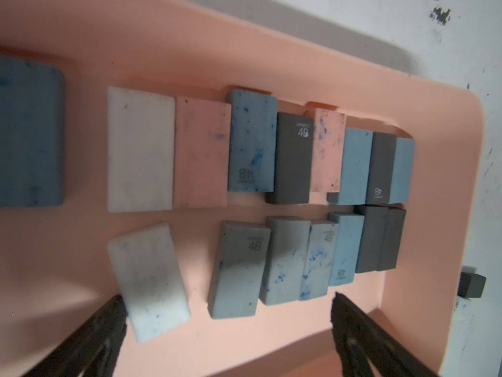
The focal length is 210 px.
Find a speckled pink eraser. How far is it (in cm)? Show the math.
Pixel: (202, 135)
Edges: (174, 152), (228, 154)
Apparent span = √((228 - 174)² + (154 - 152)²) = 54 px
Actual span ≈ 2.5 cm
Depth = focal length × actual span / apparent span = 210 × 2.5 / 54 = 9.7 cm
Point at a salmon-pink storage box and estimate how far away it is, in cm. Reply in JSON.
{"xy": [20, 272], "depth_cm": 8.2}
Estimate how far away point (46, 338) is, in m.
0.09
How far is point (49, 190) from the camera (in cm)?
7.5
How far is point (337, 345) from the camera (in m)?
0.09
